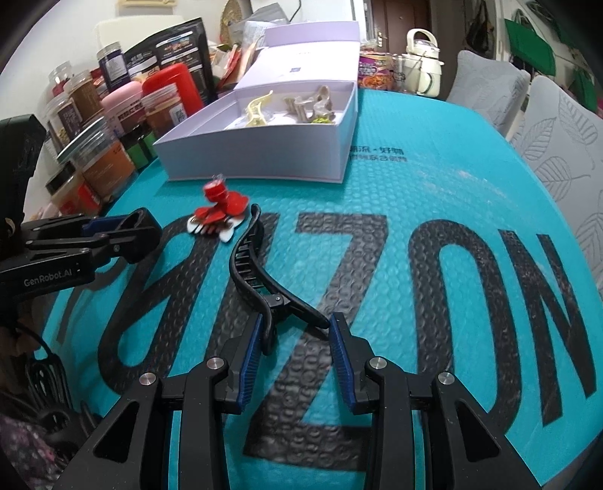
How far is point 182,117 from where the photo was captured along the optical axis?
275mm

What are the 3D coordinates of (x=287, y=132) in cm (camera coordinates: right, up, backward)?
(-0.7, 10.6, -17.7)

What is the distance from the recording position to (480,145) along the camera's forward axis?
9.19 inches

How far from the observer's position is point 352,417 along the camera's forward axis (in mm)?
94

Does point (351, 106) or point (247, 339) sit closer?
point (247, 339)

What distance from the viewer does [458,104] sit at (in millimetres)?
563

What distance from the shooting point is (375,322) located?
12.5cm

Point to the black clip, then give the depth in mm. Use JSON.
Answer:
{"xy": [260, 275], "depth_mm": 139}

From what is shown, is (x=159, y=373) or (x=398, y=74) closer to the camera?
(x=159, y=373)

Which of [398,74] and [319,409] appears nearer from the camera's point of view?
[319,409]

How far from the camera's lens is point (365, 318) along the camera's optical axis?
127 mm

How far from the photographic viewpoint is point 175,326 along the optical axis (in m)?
0.14

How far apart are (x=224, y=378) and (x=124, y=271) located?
175mm

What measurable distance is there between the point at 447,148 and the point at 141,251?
13.89 inches

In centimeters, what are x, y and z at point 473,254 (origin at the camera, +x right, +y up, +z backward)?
(13.6, 0.2, -14.0)

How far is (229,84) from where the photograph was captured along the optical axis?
0.41m

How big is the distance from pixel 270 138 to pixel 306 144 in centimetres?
3.3

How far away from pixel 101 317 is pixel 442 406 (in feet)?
0.77
